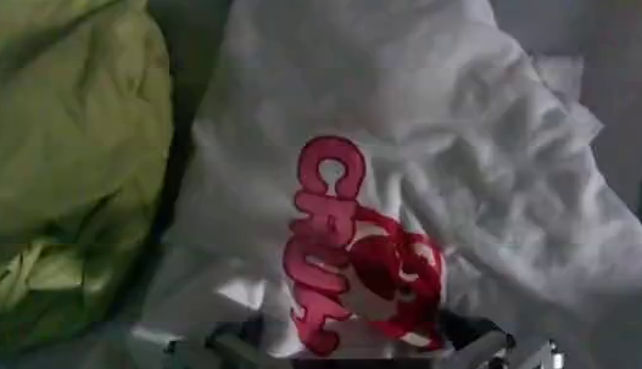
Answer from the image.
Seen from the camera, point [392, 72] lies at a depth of 165 mm.
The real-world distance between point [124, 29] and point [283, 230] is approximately 110 mm.
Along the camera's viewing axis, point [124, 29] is 175 mm out.
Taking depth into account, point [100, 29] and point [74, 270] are 105 mm apart.
